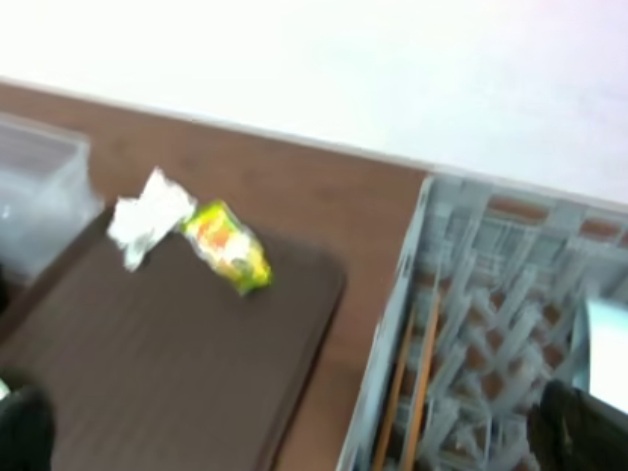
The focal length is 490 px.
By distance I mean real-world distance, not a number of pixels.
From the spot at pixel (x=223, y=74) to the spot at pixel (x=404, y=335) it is 43.7 cm.
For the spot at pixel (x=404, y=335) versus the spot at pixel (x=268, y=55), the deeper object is the spot at pixel (x=268, y=55).
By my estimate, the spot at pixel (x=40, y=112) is 74.1 cm from the camera.
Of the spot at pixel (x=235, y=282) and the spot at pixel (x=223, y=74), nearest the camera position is the spot at pixel (x=235, y=282).
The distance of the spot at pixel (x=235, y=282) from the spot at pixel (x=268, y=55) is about 31.5 cm.
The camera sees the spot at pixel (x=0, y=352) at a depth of 44.4 cm.
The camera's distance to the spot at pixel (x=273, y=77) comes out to 66.9 cm.
